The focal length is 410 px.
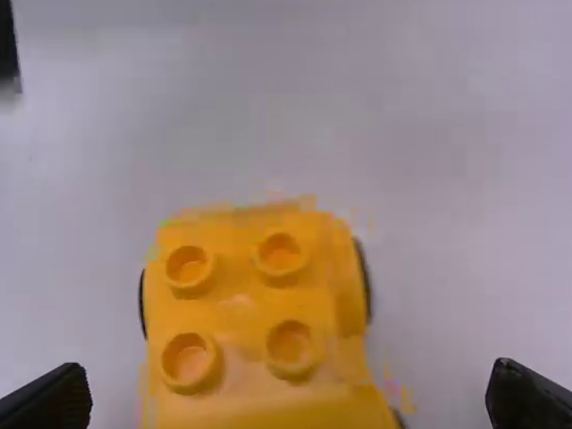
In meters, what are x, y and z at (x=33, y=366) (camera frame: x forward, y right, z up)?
(0.127, -0.080, -0.048)

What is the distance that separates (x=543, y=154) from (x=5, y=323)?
21.5cm

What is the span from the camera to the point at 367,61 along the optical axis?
0.215 metres

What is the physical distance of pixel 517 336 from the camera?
127 mm

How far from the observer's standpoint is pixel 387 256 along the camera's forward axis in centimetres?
14.7

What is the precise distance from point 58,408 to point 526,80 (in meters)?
0.227

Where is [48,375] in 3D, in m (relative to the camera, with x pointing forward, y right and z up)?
(0.082, -0.048, -0.033)

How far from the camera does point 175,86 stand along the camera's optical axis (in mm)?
209

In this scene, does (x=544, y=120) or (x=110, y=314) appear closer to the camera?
(x=110, y=314)

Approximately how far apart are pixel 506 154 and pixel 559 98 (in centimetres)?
4.9

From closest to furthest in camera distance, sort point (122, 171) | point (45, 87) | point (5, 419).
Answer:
point (5, 419) < point (122, 171) < point (45, 87)

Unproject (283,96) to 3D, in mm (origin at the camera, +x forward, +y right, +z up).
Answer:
(201, -1, 57)

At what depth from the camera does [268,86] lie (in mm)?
206

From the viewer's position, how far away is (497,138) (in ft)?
0.587

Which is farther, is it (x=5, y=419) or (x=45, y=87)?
(x=45, y=87)

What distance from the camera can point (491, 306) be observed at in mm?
134

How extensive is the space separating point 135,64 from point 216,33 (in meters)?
0.049

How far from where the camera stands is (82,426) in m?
0.090

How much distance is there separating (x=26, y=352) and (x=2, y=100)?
14.2cm

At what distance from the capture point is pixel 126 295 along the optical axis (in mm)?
141

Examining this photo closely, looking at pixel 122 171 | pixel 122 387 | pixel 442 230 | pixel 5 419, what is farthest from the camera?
pixel 122 171

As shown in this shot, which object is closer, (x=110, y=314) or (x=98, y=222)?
(x=110, y=314)

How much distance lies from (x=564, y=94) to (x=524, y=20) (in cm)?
6.3
